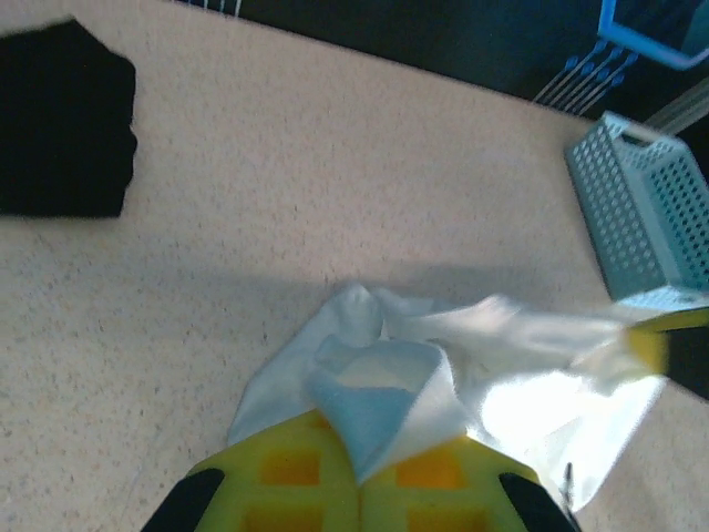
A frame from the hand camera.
the point at <357, 252> z distance from camera: 45.7 centimetres
more distant of the point at <3, 334> / the point at <663, 74>: the point at <663, 74>
the point at <306, 69> distance to camera: 54.1 centimetres
distance from the point at <306, 69> to the point at <663, 74>: 60.5 centimetres
